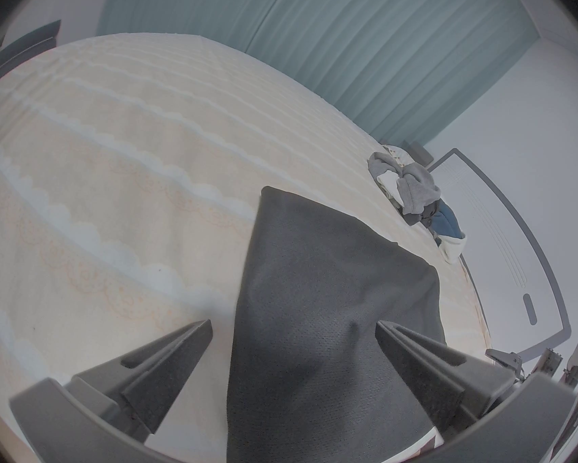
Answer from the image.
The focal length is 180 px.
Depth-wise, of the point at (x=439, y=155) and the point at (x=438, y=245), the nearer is the point at (x=438, y=245).
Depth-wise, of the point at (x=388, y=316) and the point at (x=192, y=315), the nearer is the point at (x=192, y=315).
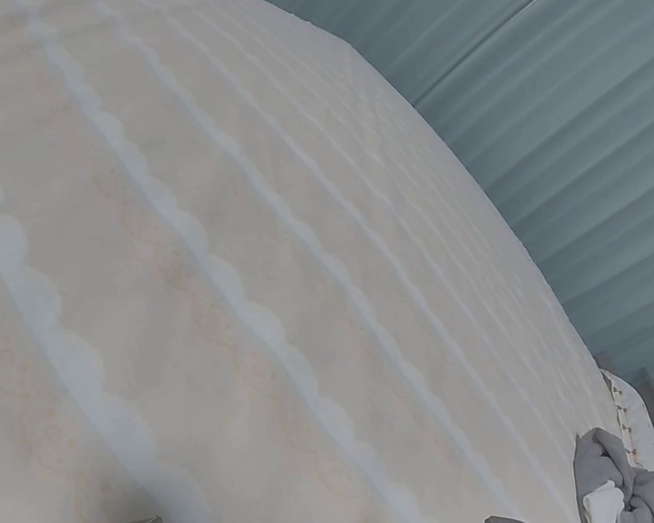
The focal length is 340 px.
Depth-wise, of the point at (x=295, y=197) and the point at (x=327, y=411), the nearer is the point at (x=327, y=411).
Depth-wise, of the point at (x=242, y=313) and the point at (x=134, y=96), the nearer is the point at (x=242, y=313).
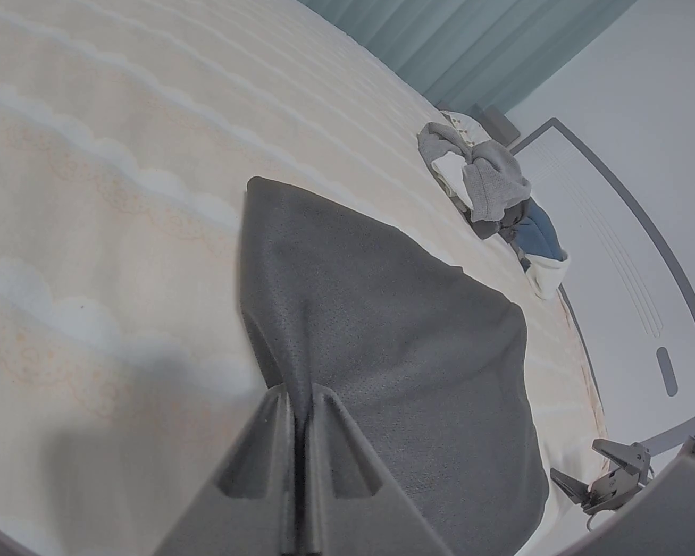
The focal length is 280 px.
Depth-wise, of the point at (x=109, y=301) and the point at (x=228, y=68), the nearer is the point at (x=109, y=301).
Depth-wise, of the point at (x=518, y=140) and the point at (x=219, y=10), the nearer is the point at (x=219, y=10).
